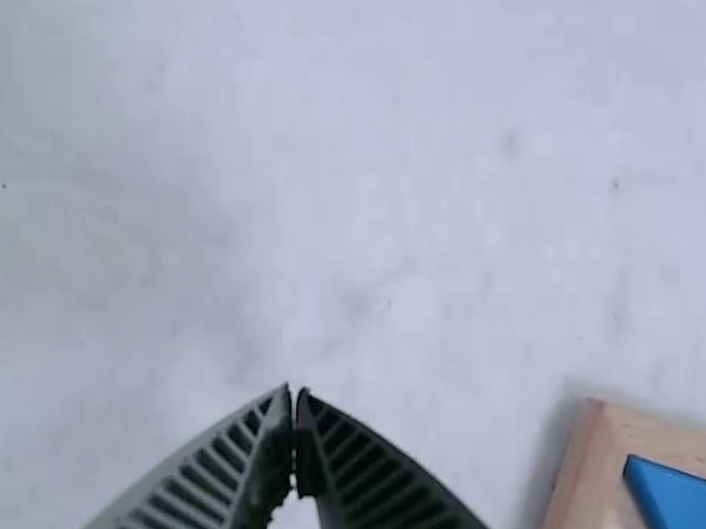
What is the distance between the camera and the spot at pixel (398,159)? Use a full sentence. Seen from the camera, the spot at pixel (398,159) lies at a depth of 15.8 cm.
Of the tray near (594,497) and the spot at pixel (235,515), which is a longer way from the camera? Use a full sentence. Out of the tray near (594,497) and the spot at pixel (235,515), the one further from the camera is the tray near (594,497).
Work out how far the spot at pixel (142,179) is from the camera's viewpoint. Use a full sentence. The photo places the spot at pixel (142,179) at a depth of 15.0 cm.
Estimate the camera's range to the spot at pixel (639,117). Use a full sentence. The camera is separated from the spot at pixel (639,117) by 16.6 cm.
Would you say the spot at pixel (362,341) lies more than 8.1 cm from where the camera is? yes
